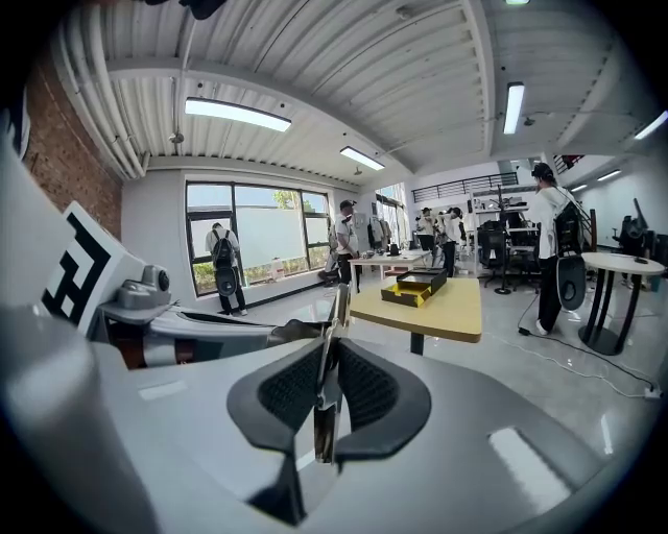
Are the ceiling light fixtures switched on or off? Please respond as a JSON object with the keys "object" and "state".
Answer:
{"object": "ceiling light fixtures", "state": "on"}
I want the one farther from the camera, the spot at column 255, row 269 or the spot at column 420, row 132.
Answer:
spot at column 255, row 269
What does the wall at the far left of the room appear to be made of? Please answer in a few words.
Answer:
Reddish-brown brick
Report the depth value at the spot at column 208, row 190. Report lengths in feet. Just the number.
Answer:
15.6
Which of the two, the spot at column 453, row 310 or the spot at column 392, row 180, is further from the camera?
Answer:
spot at column 392, row 180
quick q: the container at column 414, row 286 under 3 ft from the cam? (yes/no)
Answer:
No.
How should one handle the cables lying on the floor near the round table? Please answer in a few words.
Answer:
Avoid pulling or stepping on them.
